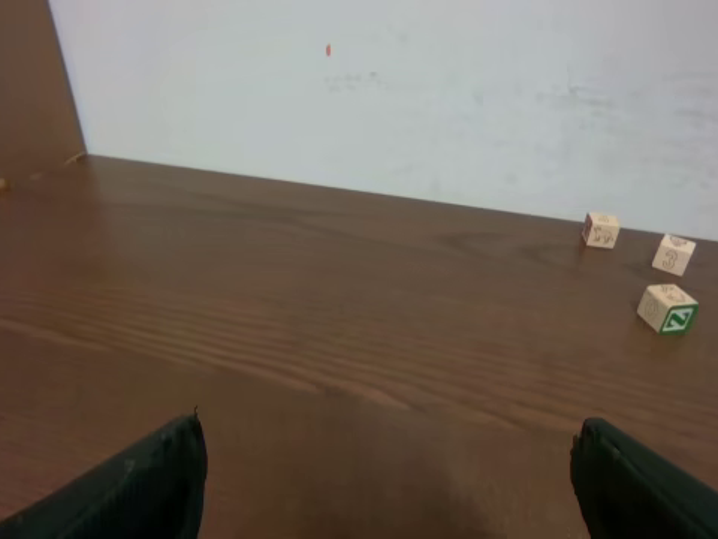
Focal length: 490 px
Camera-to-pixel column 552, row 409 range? about 318 mm
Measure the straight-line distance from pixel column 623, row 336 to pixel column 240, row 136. about 508 mm
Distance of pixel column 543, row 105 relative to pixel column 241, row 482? about 470 mm
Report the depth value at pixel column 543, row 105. about 519 mm
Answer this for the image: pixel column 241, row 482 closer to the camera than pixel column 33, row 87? yes
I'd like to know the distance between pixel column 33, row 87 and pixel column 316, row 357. about 529 mm
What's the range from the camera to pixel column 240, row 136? about 645 mm
